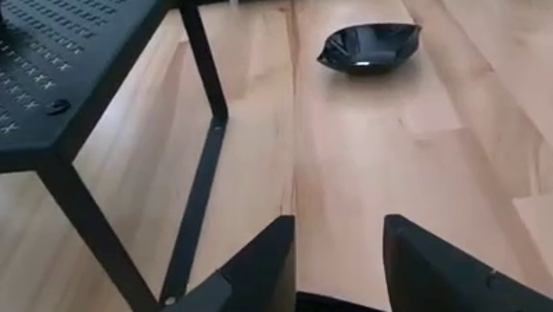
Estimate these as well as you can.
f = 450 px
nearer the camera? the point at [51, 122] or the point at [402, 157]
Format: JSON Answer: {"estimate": "point at [51, 122]"}
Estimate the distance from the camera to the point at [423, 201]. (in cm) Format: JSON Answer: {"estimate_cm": 29.4}
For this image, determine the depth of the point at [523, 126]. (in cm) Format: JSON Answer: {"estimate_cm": 33.4}
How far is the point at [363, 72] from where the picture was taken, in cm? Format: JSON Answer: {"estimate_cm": 42.4}
